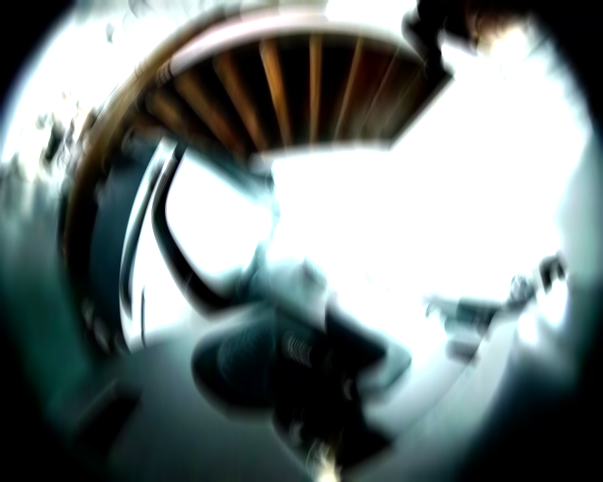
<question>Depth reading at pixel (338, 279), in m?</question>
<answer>0.51 m</answer>
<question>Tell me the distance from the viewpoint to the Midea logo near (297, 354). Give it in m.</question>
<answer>0.18 m</answer>
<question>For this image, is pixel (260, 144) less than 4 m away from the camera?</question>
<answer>Yes</answer>
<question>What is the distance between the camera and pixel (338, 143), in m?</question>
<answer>1.69 m</answer>
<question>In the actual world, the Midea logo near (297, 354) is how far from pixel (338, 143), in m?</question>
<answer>2.13 m</answer>
